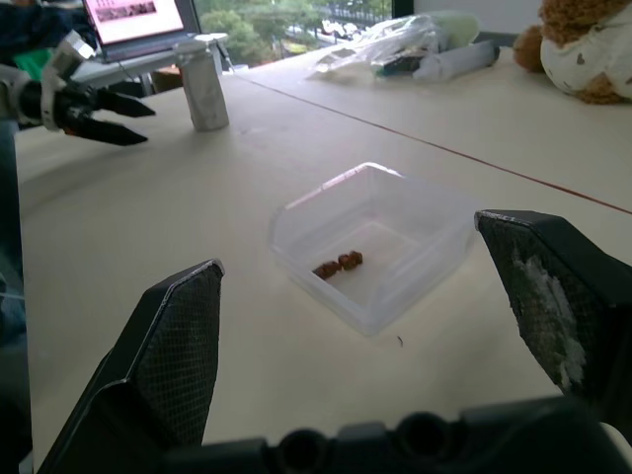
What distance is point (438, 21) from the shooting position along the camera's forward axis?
1.767 feet

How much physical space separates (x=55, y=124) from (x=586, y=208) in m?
0.52

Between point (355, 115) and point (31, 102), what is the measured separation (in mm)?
373

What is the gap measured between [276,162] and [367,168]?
0.11 metres

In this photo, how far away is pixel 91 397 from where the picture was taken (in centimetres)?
5.7

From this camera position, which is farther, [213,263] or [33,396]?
[33,396]

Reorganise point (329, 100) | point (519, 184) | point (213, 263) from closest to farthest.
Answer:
1. point (213, 263)
2. point (519, 184)
3. point (329, 100)

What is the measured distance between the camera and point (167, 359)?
68 millimetres

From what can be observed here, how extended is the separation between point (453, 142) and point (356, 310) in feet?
0.88

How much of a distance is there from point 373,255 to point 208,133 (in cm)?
31.7

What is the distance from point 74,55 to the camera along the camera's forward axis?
16.90 inches

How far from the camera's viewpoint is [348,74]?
2.137 feet

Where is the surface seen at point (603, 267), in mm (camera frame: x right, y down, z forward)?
(47, 5, 63)

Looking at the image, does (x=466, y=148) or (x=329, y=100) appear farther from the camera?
(x=329, y=100)

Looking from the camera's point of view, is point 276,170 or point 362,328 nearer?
point 362,328

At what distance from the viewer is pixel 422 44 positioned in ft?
1.77

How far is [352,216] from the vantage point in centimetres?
28.9

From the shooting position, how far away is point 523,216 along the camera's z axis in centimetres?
8.1

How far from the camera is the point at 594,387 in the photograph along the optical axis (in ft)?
0.20

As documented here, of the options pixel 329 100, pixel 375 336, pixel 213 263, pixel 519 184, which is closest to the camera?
pixel 213 263

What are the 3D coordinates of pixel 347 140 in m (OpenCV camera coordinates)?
(0.040, -0.105, 0.430)

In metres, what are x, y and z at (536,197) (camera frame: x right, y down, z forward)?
(0.175, -0.030, 0.301)

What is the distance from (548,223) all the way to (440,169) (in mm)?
291
